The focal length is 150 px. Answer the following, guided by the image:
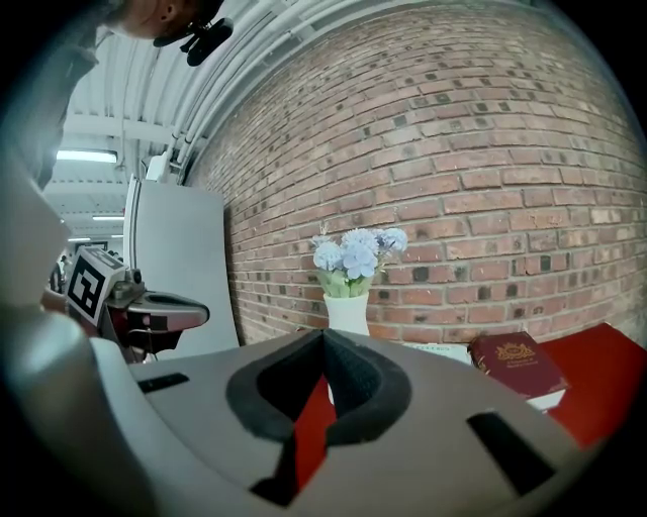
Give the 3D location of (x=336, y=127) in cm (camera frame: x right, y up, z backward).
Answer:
(5.0, 48.0, -46.5)

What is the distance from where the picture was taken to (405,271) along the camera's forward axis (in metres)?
0.390

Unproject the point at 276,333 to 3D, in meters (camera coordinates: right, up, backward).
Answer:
(-0.235, -0.389, -0.715)

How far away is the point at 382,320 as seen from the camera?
0.431 meters

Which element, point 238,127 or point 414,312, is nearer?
point 414,312

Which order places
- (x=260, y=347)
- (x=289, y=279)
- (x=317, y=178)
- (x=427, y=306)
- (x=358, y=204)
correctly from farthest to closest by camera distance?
1. (x=289, y=279)
2. (x=317, y=178)
3. (x=358, y=204)
4. (x=427, y=306)
5. (x=260, y=347)

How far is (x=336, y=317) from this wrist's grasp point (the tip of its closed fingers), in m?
0.163

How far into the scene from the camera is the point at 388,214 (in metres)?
0.405

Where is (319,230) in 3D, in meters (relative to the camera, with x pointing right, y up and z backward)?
(-0.010, 0.095, -0.535)

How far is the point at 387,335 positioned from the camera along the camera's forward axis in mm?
423

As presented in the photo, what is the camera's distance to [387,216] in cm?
40.7

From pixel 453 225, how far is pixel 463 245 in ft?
0.188

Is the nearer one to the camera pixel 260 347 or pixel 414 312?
pixel 260 347

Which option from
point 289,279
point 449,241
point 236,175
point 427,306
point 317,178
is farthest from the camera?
point 236,175

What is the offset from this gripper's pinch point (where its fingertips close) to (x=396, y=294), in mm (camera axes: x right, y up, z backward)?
(218, -53, -300)

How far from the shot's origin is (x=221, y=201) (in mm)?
812

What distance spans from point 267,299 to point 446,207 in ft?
2.616

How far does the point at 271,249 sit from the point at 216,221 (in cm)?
43.7

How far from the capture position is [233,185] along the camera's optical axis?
88.3 cm

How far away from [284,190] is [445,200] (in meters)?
0.583

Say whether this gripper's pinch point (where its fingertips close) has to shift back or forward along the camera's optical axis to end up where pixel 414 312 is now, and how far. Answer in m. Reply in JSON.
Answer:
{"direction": "forward", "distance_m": 0.273}

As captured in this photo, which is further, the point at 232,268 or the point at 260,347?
the point at 232,268

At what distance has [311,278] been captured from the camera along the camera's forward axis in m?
0.568

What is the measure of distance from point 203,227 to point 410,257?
97.7 centimetres

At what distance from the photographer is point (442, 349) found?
27.1cm

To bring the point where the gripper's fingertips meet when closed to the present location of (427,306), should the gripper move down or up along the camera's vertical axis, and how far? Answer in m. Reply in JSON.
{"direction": "down", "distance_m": 0.081}

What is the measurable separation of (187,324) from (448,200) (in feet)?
1.857
